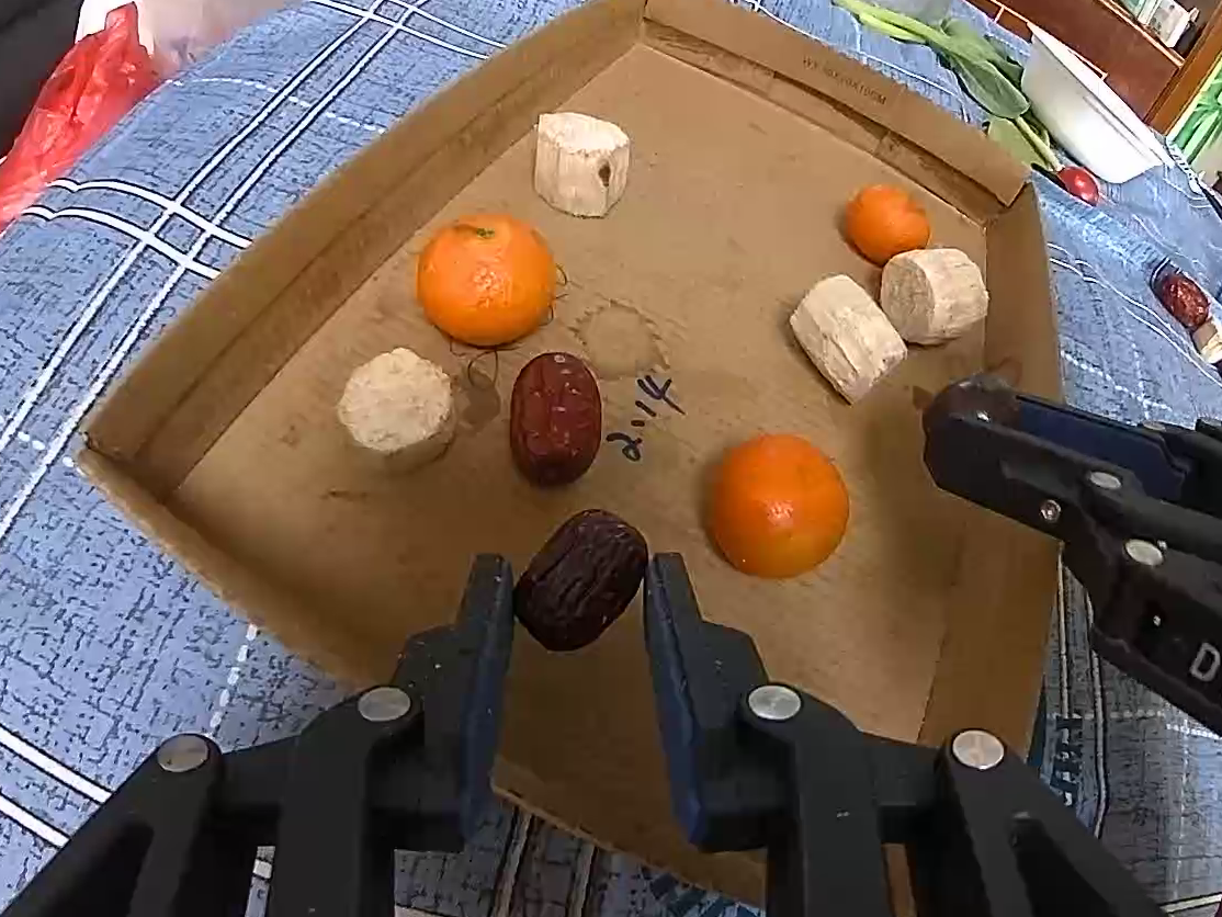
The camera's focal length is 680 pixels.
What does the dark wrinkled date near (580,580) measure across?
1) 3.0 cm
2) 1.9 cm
2)
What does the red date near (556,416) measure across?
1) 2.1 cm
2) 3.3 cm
1)
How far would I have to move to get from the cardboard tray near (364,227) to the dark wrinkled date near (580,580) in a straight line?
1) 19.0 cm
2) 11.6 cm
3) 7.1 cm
2)
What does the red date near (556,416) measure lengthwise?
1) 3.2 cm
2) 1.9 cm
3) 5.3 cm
1)
